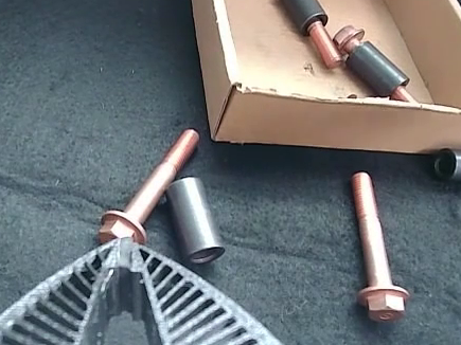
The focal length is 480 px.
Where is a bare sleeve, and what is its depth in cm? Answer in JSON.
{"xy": [195, 219], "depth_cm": 21.5}
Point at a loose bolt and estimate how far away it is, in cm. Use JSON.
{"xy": [153, 188], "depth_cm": 23.1}
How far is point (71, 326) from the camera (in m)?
0.099
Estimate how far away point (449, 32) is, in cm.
31.6
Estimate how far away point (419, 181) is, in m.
0.267
